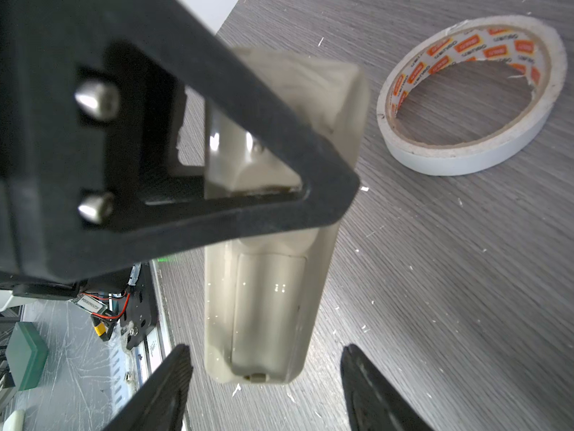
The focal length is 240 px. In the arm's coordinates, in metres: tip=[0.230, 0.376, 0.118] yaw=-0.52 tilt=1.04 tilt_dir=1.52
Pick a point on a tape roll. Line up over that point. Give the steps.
Tape roll: pixel (515, 39)
Going straight down, the gripper lands at: (270, 355)
Error right in the image ≈ 0.130 m
Error up in the image ≈ 0.157 m
Image right, in the arm's axes = (cos(yaw), sin(yaw)) = (cos(-0.52), sin(-0.52)) = (0.868, -0.497)
Image up, in the arm's axes = (-sin(yaw), cos(yaw)) = (0.497, 0.868)
Move = error right × image right + error up × image up = 0.130 × (0.868, -0.497) + 0.157 × (0.497, 0.868) = (0.191, 0.072) m
New position = tip + move = (0.230, 0.376) + (0.191, 0.072) = (0.421, 0.448) m
Distance to move = √(0.191² + 0.072²) = 0.204 m
Lined up before the move (within 0.02 m)? 0.204 ≥ 0.02, so no
